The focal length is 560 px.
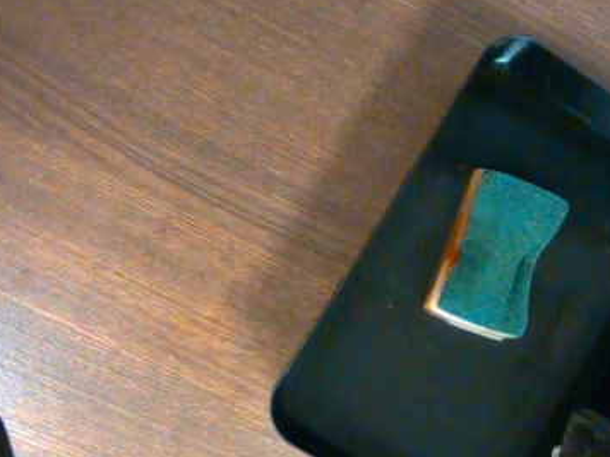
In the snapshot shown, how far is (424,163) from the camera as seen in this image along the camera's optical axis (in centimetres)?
36.3

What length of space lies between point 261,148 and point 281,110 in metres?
0.028

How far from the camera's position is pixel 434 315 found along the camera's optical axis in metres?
0.361

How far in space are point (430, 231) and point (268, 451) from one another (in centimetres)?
17.6

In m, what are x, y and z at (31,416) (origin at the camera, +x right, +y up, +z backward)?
(-0.172, -0.119, -0.341)

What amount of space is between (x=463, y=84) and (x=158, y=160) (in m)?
0.202

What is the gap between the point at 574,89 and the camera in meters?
0.371

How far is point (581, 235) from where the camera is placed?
1.213 ft

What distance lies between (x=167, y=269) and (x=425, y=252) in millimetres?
166

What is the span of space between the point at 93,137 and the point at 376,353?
0.226 meters

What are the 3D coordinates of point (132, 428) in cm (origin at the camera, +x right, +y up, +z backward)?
(-10.9, -12.7, -34.5)

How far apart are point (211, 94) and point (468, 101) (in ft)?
0.545

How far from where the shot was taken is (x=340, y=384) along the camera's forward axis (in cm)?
35.5

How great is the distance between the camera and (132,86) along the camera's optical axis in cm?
35.2

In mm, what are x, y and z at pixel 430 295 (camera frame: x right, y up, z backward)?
(78, -41, -344)

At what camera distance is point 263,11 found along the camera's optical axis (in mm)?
360

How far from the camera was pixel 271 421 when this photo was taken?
352mm

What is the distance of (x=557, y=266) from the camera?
368 millimetres
